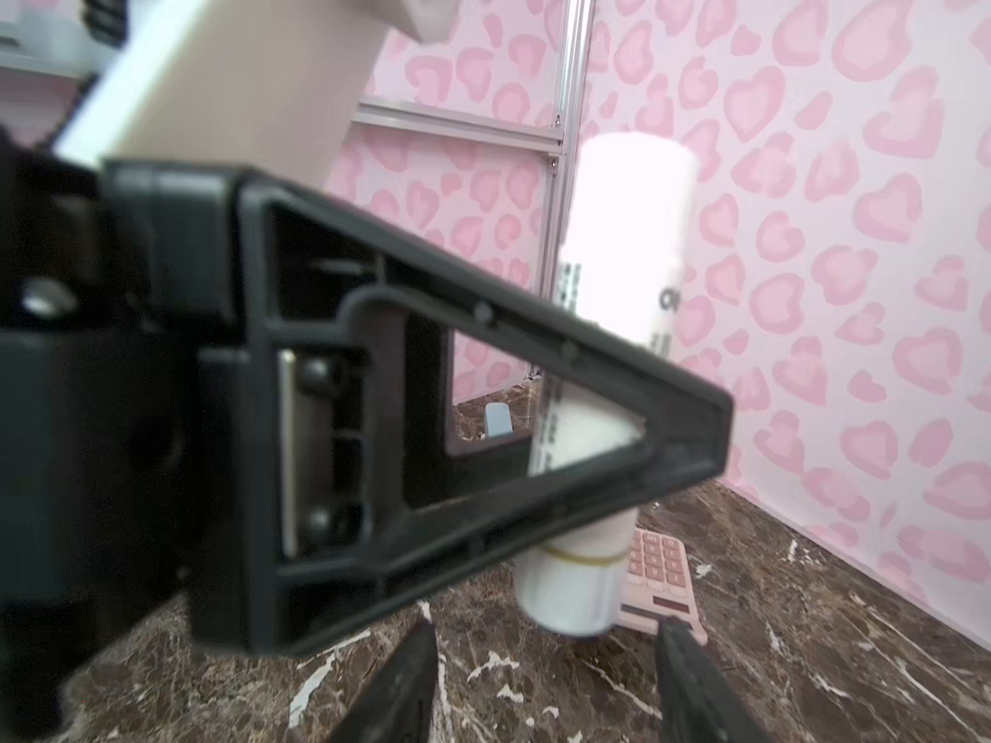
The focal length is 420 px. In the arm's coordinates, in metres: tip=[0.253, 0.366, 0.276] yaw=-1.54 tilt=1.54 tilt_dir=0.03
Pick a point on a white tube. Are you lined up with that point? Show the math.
White tube: at (620, 272)
Spot straight below the gripper: (540, 611)
Error right in the picture ≈ 0.008 m
Error up in the picture ≈ 0.014 m
Picture right, in the arm's axes = (cos(yaw), sin(yaw)) = (cos(-1.54), sin(-1.54)) = (0.031, -1.000)
Picture up, in the arm's axes = (-sin(yaw), cos(yaw)) = (1.000, 0.031)
Move = error right · picture right + error up · picture up = 0.008 · (0.031, -1.000) + 0.014 · (1.000, 0.031) = (0.014, -0.008) m
Target = tip + move = (0.253, 0.366) + (0.014, -0.008) = (0.267, 0.358) m
Length of the move = √(0.014² + (-0.008)²) = 0.016 m
Lined up (within 0.02 m)? 0.016 < 0.02, so yes
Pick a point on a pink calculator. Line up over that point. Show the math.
Pink calculator: at (657, 594)
Spot straight below the gripper: (540, 611)
Error right in the picture ≈ 0.138 m
Error up in the picture ≈ 0.194 m
Picture right, in the arm's axes = (cos(yaw), sin(yaw)) = (cos(-1.54), sin(-1.54)) = (0.031, -1.000)
Picture up, in the arm's axes = (-sin(yaw), cos(yaw)) = (1.000, 0.031)
Move = error right · picture right + error up · picture up = 0.138 · (0.031, -1.000) + 0.194 · (1.000, 0.031) = (0.198, -0.132) m
Target = tip + move = (0.253, 0.366) + (0.198, -0.132) = (0.451, 0.234) m
Length of the move = √(0.198² + (-0.132)²) = 0.238 m
Already lined up (within 0.02 m)? 0.238 ≥ 0.02, so no
